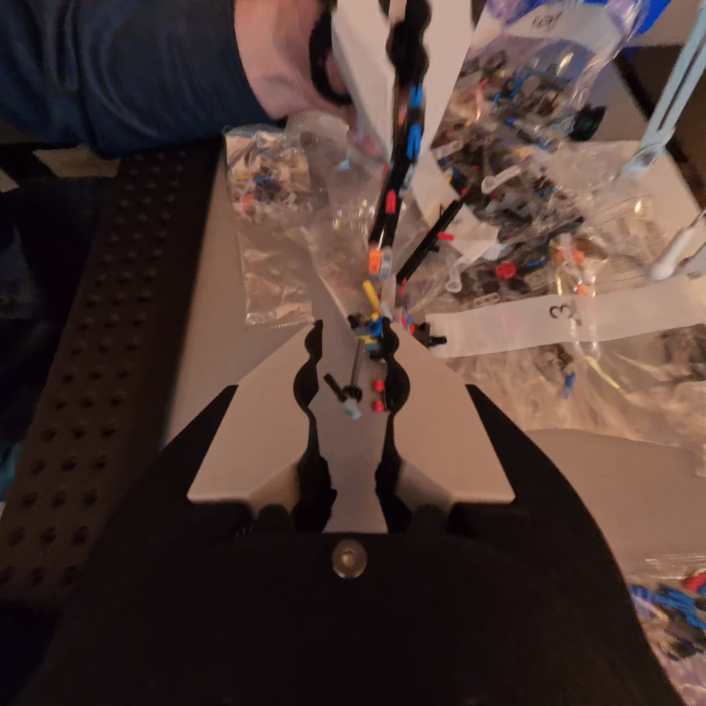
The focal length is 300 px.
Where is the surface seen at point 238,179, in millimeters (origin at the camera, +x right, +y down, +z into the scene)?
(-119, -180, 306)

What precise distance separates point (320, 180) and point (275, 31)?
11.0 cm

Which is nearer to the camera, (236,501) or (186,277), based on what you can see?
(236,501)

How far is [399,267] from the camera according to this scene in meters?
0.27

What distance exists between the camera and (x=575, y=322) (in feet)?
0.79

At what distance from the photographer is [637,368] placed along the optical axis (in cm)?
23.1

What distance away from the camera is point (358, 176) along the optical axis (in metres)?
0.32

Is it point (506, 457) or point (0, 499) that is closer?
point (506, 457)

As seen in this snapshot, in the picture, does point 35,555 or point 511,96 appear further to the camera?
point 511,96

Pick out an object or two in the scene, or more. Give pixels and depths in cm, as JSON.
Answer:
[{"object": "beam", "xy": [389, 202], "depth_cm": 14.3}, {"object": "black pin", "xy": [334, 386], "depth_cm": 23.5}]

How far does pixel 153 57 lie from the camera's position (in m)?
0.26

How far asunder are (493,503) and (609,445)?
231mm

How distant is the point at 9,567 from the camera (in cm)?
18.4

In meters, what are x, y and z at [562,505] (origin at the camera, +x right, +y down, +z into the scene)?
(0.043, 0.032, 0.061)

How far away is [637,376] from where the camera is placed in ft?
0.75

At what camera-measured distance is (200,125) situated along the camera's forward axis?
0.971 feet

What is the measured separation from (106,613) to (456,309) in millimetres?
265

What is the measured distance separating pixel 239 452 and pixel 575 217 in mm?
316
